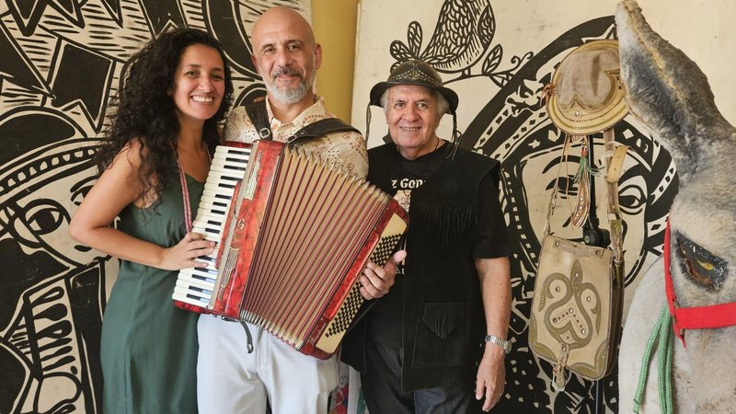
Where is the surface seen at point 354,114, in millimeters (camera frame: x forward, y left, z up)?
(3031, 78, 538)

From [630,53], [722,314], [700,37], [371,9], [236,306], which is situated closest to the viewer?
[722,314]

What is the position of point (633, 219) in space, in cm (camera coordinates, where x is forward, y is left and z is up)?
(203, -103, -5)

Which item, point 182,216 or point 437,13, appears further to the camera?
point 437,13

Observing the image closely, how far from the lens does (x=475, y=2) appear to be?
2510 millimetres

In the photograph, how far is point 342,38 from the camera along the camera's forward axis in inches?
120

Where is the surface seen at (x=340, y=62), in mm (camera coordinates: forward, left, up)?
(3061, 159, 851)

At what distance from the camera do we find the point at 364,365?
1.71 m

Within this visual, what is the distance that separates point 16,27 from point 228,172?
1029 millimetres

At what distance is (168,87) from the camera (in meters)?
1.63

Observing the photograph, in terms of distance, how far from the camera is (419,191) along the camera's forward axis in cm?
169

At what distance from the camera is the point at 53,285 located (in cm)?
192

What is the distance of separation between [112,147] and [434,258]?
41.4 inches

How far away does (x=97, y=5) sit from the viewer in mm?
1990

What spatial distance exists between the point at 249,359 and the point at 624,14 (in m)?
1.30

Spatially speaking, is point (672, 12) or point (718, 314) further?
point (672, 12)

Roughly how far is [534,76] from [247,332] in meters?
1.62

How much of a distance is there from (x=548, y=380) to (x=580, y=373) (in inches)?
22.8

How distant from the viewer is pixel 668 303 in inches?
34.6

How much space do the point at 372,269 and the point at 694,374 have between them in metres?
0.87

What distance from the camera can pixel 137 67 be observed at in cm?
165

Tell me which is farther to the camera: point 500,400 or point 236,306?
point 500,400

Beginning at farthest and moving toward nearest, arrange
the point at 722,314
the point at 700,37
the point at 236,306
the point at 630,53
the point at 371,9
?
the point at 371,9 > the point at 700,37 > the point at 236,306 > the point at 630,53 > the point at 722,314
